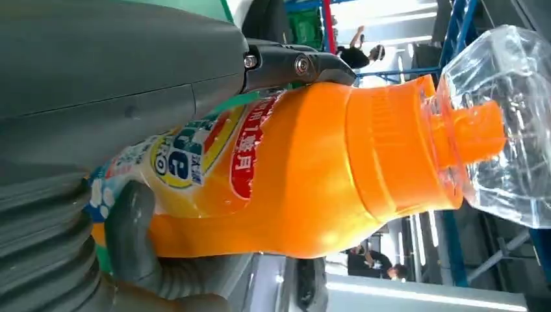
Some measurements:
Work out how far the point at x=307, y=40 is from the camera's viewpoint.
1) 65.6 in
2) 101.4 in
2
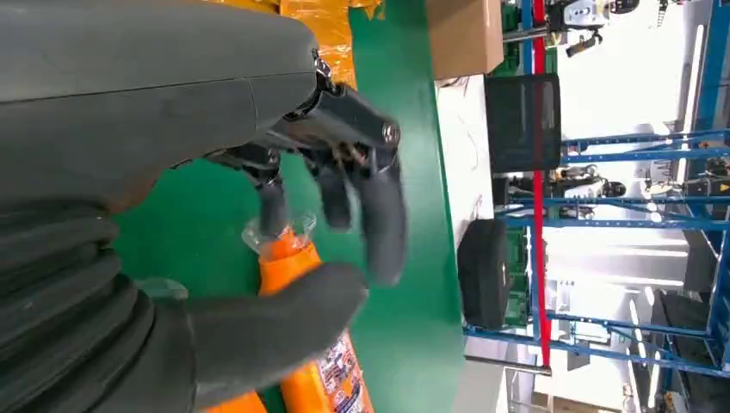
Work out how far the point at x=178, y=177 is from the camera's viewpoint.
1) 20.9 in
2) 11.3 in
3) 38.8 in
2
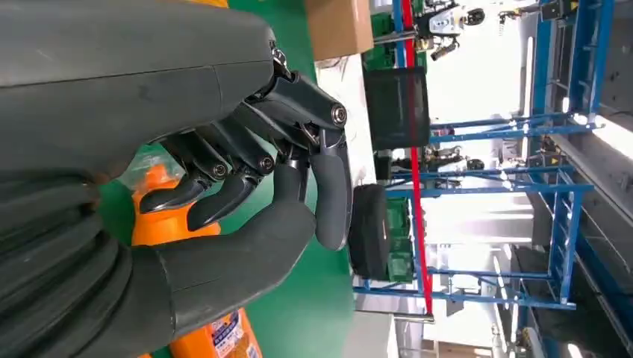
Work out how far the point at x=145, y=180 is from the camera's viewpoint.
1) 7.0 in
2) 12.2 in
2
